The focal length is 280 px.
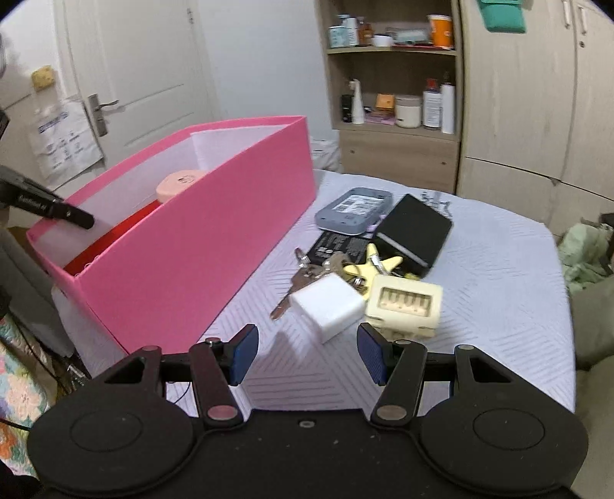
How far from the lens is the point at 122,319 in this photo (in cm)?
14.4

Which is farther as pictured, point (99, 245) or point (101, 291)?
point (99, 245)

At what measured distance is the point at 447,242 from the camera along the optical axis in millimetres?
260

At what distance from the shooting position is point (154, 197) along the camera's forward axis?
342 millimetres

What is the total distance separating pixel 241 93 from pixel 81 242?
57.05 inches

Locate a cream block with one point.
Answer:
[403, 305]

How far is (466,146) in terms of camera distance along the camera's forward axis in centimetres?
76.8

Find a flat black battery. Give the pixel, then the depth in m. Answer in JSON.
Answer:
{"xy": [338, 244], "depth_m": 0.274}

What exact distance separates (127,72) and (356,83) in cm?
102.5

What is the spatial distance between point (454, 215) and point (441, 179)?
0.724 metres

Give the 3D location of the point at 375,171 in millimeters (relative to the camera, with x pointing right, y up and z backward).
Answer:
(265, 354, -1024)

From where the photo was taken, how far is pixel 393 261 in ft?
0.742

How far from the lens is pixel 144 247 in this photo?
0.150 meters

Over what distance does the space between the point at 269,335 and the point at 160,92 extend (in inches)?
57.36

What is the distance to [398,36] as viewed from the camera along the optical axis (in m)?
0.702

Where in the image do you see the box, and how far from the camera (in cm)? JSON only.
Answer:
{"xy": [200, 261], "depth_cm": 19.8}

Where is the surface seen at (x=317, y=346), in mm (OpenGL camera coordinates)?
(9, -56, -193)

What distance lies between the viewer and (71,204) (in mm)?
236

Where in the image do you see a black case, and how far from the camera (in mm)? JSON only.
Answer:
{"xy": [415, 234], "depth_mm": 241}

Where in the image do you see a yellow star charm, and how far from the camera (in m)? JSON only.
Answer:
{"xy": [374, 265], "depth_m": 0.227}

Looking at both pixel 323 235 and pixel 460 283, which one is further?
pixel 323 235

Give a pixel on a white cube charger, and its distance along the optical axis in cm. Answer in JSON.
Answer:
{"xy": [328, 305], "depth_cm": 19.2}

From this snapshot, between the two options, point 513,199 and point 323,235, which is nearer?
point 323,235
